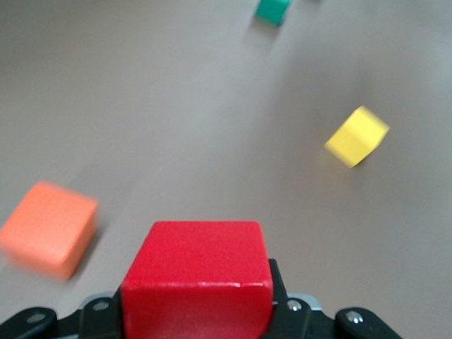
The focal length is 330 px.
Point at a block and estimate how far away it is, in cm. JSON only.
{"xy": [195, 287], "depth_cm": 10.6}
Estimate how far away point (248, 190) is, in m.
0.37
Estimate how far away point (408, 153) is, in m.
0.51
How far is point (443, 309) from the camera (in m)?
0.36
